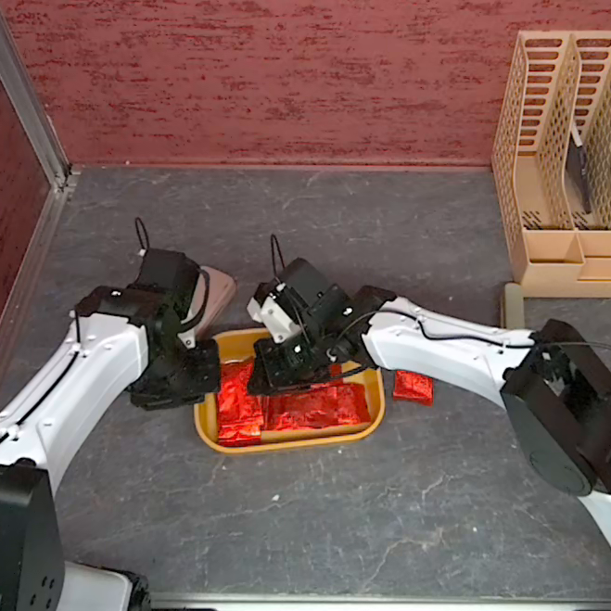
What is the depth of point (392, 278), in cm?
108.3
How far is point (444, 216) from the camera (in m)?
1.169
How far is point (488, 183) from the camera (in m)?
1.214
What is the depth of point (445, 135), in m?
1.222
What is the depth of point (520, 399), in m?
0.542
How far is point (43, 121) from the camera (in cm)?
115.7
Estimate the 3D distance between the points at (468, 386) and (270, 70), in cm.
67.6
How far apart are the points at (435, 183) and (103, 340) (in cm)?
76.6
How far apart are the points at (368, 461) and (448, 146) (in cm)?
59.9
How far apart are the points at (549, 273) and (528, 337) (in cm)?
45.6
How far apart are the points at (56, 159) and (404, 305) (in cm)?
82.5
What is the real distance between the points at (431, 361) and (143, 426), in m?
0.479
